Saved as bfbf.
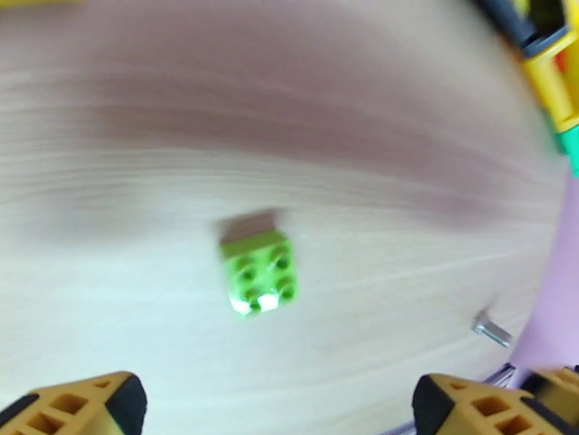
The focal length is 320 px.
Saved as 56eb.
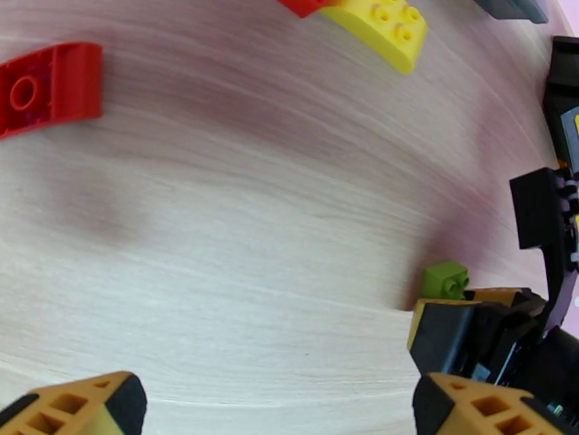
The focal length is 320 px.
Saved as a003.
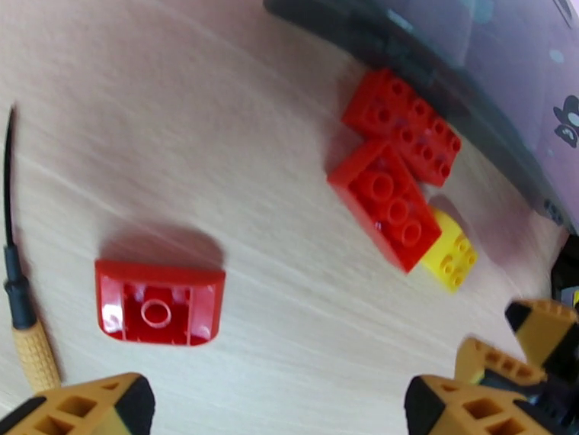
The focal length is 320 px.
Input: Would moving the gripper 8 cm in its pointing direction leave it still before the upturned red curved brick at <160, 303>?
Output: nope
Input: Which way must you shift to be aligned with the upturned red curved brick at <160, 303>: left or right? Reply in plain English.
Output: The upturned red curved brick at <160, 303> is positioned to the gripper's left.
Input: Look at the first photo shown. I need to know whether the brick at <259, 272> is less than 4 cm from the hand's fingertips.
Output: nope
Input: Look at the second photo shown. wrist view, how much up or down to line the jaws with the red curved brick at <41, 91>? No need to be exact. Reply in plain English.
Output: In the end effector frame, the vertical misalignment between the approach axis and the red curved brick at <41, 91> is 10 cm up.
